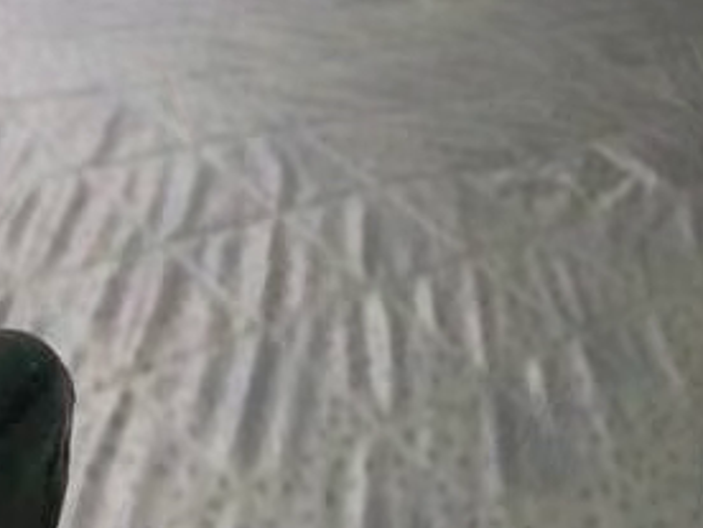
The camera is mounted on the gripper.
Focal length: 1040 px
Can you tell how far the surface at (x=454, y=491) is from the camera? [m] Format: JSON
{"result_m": 0.56}
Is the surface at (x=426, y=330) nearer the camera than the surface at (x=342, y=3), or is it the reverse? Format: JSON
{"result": "surface at (x=426, y=330)"}
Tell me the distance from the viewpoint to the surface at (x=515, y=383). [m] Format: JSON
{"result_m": 0.65}
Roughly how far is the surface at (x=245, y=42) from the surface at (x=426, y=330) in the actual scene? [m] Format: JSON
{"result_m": 0.41}
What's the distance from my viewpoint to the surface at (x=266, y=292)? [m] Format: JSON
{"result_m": 0.66}
